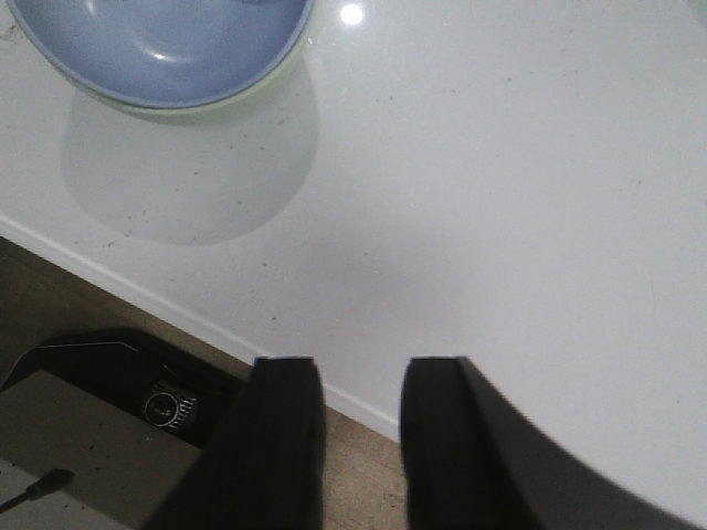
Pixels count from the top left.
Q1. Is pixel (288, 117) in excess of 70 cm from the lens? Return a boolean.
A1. False

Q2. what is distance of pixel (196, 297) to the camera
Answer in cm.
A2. Approx. 28.5 cm

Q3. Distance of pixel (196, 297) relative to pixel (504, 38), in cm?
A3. Approx. 22.7 cm

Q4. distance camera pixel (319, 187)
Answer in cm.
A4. Approx. 29.8 cm

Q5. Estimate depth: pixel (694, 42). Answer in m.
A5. Approx. 0.321 m

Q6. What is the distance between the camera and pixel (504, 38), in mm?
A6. Approx. 316 mm

